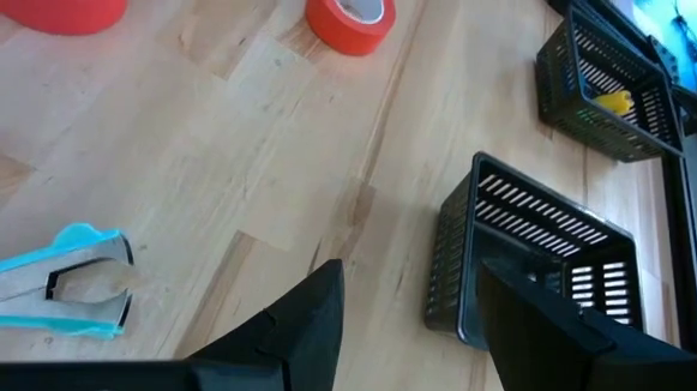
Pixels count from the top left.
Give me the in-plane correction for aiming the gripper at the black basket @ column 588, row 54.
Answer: right: 20.6 cm, up: 6.9 cm
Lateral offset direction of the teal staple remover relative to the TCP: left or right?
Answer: left
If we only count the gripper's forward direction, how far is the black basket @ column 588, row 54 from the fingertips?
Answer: about 34.6 cm
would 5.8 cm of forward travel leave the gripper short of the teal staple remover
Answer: no
